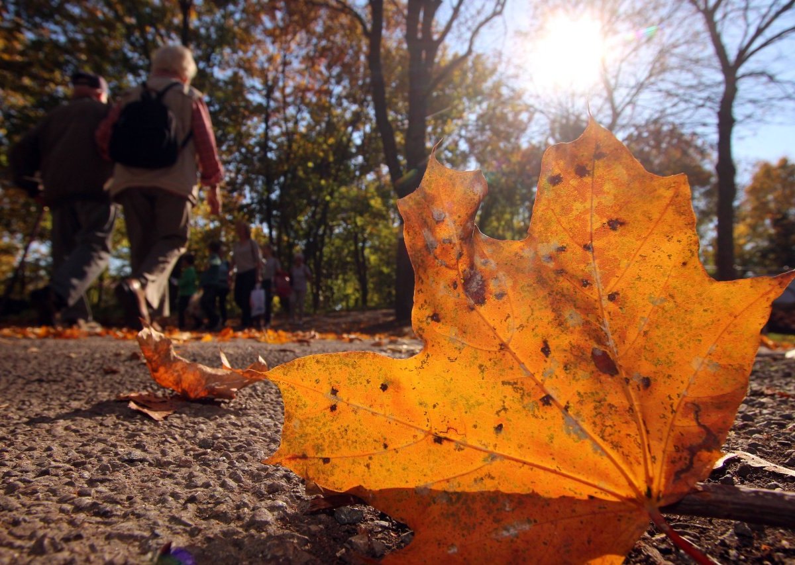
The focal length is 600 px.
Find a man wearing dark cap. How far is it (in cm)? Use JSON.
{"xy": [69, 195], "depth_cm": 410.5}
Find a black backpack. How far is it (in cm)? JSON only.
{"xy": [146, 132], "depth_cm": 345.8}
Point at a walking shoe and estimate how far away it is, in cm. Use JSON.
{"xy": [132, 303], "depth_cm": 349.0}
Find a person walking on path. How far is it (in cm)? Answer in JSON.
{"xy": [163, 186], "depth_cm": 362.8}
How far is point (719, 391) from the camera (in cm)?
118.2
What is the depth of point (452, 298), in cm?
124.6
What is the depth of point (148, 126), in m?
3.453
